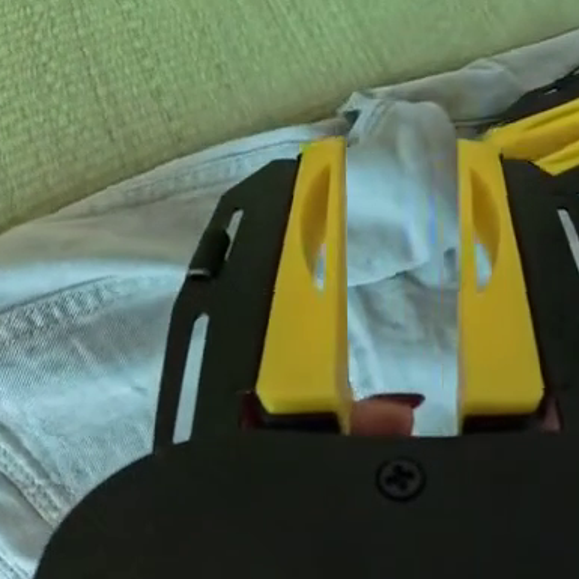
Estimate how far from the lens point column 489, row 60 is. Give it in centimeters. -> 22.7 cm
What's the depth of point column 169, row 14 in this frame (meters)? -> 0.189 m
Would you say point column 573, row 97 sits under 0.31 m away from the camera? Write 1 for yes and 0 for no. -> 1
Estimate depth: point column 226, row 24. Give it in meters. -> 0.196 m
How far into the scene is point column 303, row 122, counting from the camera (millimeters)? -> 208 mm
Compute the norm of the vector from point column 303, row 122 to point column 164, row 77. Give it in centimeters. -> 7.5 cm
